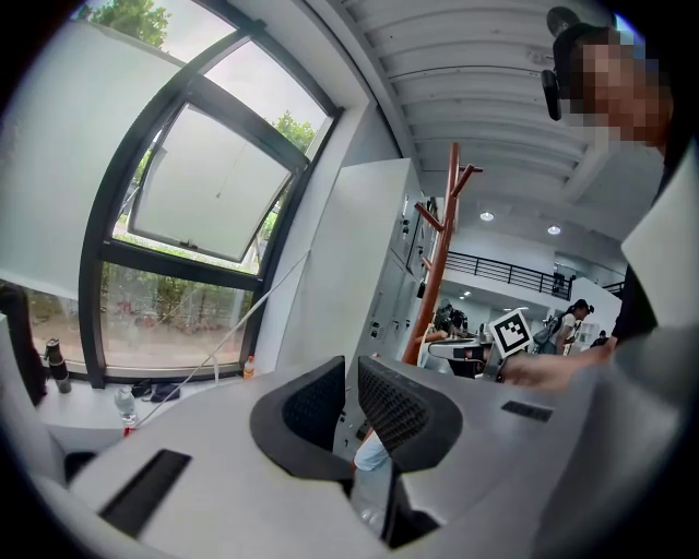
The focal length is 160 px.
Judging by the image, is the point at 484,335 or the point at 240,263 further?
the point at 240,263

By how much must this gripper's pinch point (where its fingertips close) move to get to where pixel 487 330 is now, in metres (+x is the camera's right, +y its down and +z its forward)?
(0.269, 0.052, 0.158)

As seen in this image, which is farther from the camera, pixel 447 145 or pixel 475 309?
pixel 475 309

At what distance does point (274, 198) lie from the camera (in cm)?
106.3

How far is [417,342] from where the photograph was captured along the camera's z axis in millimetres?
384

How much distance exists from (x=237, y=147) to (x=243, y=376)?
1.499 metres

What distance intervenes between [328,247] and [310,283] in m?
0.203

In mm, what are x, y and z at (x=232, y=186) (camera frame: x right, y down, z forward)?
(-727, -570, 809)

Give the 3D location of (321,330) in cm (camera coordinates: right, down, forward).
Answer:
(-13.1, 23.9, 73.1)

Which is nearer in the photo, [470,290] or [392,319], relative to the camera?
[392,319]

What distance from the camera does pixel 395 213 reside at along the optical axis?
2.131ft

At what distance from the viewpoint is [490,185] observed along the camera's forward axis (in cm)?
164.5

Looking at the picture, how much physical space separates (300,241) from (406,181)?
650 mm

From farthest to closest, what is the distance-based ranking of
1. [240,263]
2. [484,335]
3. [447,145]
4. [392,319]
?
[447,145] > [240,263] > [392,319] > [484,335]

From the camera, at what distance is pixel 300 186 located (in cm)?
101.7

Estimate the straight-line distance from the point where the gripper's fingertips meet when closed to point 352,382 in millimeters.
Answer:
740

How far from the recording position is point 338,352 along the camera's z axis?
0.663 metres

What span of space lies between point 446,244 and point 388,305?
1.583 feet

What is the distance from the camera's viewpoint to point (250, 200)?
94.7 cm

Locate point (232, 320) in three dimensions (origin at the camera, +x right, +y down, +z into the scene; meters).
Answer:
(-0.827, 0.296, 0.994)

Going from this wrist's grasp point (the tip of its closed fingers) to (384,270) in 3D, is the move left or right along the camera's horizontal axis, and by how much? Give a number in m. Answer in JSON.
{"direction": "right", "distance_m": 0.136}

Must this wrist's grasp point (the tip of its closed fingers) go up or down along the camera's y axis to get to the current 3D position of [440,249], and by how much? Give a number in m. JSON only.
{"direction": "up", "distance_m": 0.128}

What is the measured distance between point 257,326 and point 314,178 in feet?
3.543

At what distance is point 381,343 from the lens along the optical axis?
2.925ft

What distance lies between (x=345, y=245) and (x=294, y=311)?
1.462 ft

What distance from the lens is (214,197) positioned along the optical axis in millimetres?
764

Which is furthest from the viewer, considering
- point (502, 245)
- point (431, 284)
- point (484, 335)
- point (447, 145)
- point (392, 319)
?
point (502, 245)
